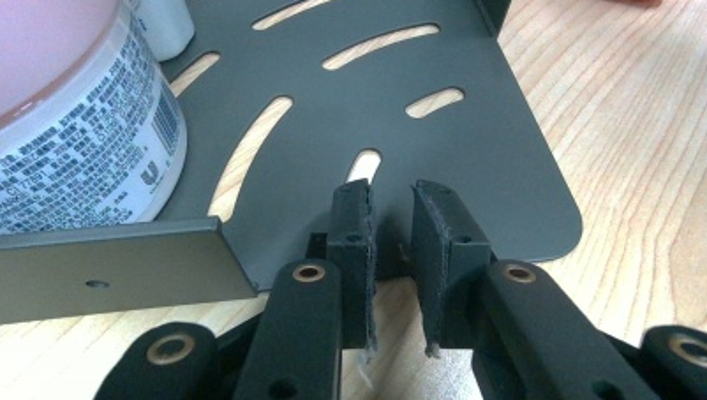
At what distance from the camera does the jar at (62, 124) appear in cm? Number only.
7.6
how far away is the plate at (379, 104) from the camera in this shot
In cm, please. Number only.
14.4
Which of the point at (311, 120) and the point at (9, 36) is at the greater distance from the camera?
point at (311, 120)
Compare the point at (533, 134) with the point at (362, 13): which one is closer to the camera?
point at (533, 134)
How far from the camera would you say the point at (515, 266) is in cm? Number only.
7.0
